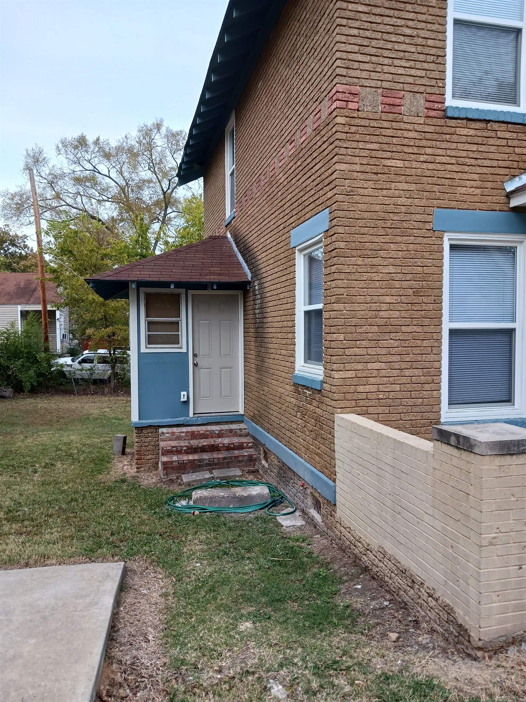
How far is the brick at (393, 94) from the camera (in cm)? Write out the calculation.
Opposite edges: (381, 93), (403, 95)
True size ≈ 20.4 cm
Size in the image = √((403 - 381)² + (95 - 93)²) = 22 px
Focal length ≈ 550 px
Distance = focal length · true size / size in the image = 550 · 20.4 / 22 = 510.0 cm
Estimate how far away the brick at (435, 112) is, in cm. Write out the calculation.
Opposite edges: (424, 112), (444, 112)
True size ≈ 20.2 cm
Size in the image = 444 - 424 = 20 px
Distance = focal length · true size / size in the image = 550 · 20.2 / 20 = 555.5 cm
